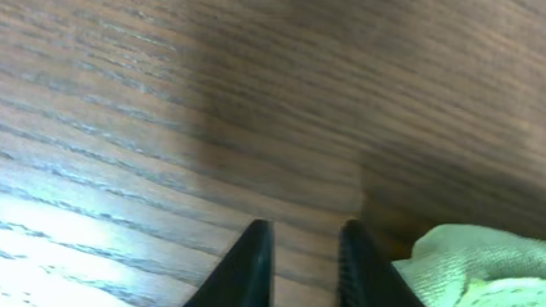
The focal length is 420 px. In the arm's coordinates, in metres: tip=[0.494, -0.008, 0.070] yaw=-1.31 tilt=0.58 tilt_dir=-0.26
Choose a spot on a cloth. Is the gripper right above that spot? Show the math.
Cloth: pixel (488, 276)
Spot straight below the gripper: (240, 183)
Error right in the image ≈ 0.085 m
Error up in the image ≈ -0.031 m
Image right, in the arm's axes = (cos(yaw), sin(yaw)) = (cos(-1.31), sin(-1.31)) = (0.258, -0.966)
Image up, in the arm's axes = (-sin(yaw), cos(yaw)) = (0.966, 0.258)
Move = error right × image right + error up × image up = 0.085 × (0.258, -0.966) + (-0.031) × (0.966, 0.258) = (-0.008, -0.090) m
Goal = tip + move = (0.494, -0.008) + (-0.008, -0.090) = (0.486, -0.098) m
Distance to move = √((-0.008)² + (-0.090)²) = 0.090 m
Lined up (within 0.02 m)? 0.090 ≥ 0.02, so no
